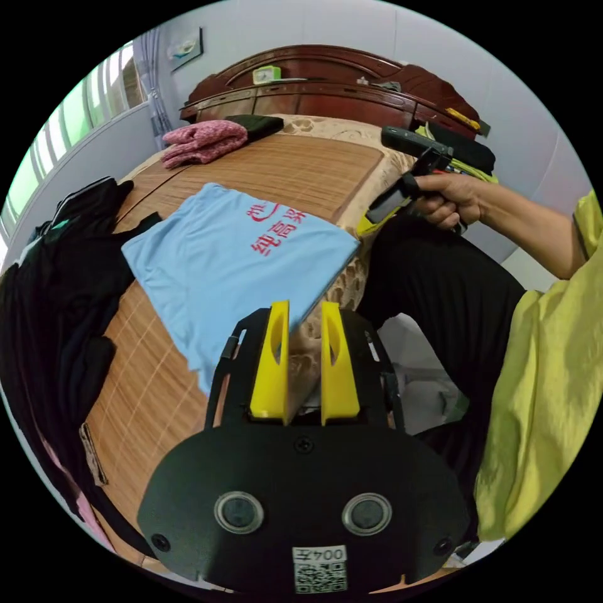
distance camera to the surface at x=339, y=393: 2.7 in
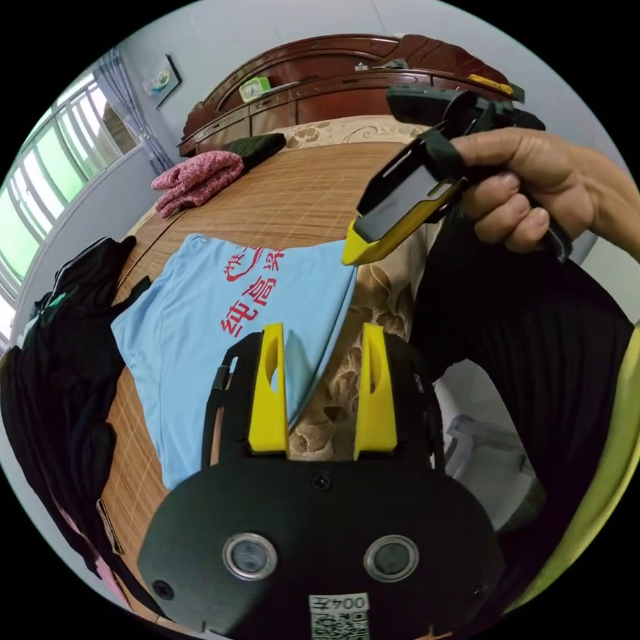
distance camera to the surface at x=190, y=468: 6.4 in
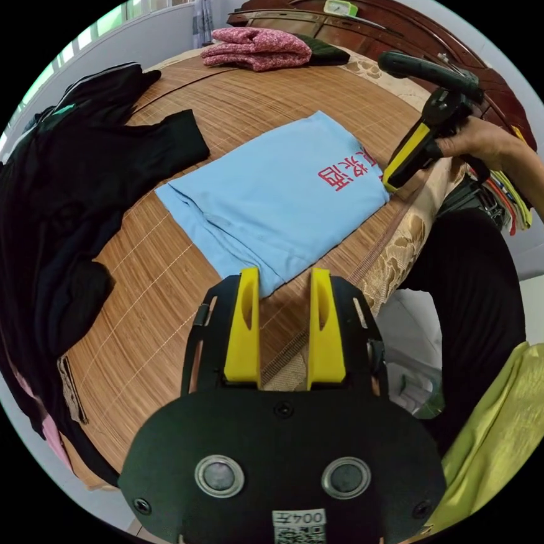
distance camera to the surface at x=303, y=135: 11.1 in
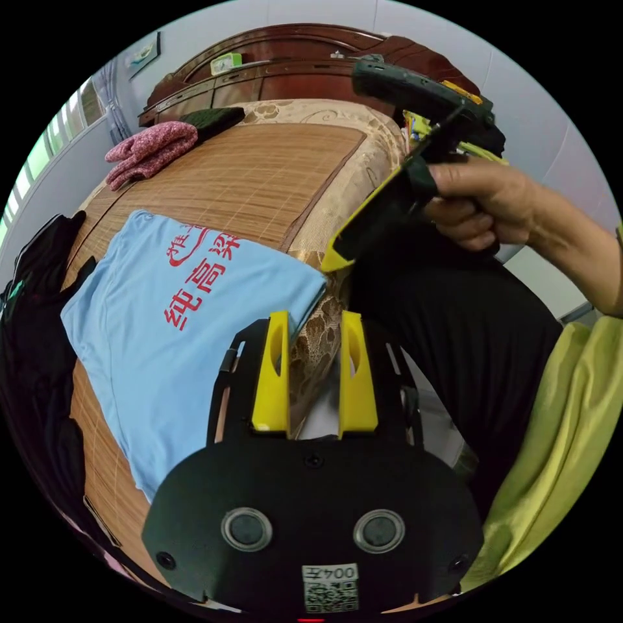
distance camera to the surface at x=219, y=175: 14.0 in
